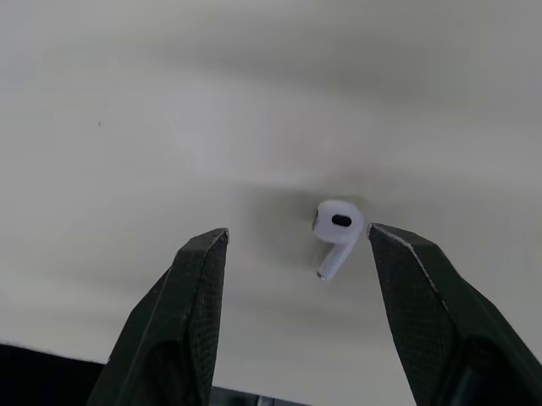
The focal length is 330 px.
Prompt: Estimate the real-world distance between the loose earbud located at (338, 227) and pixel (298, 66).
(a) 8 centimetres
(b) 5 centimetres
Response: (b) 5 centimetres

Prompt: What's the distance from my viewpoint to pixel (298, 66)?
(a) 10 centimetres
(b) 6 centimetres
Response: (a) 10 centimetres

Prompt: How distant is pixel (409, 300) from pixel (348, 169)?
(a) 2 centimetres
(b) 3 centimetres
(c) 5 centimetres
(d) 9 centimetres
Response: (c) 5 centimetres

